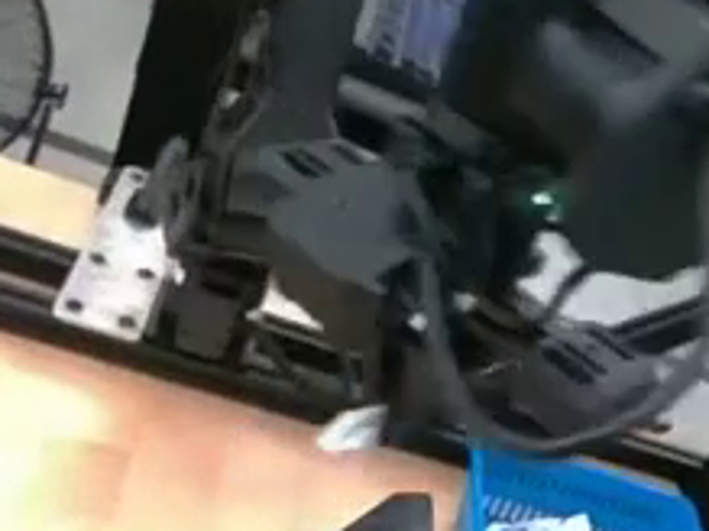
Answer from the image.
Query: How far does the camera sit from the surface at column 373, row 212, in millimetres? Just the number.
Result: 374
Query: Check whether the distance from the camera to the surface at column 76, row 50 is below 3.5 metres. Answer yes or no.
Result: Yes.
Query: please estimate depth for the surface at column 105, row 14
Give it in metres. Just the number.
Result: 2.871
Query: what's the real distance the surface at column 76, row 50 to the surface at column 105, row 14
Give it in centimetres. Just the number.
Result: 25.7
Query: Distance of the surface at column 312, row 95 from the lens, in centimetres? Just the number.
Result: 57.5
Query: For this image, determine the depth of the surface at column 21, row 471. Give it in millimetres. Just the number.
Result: 551
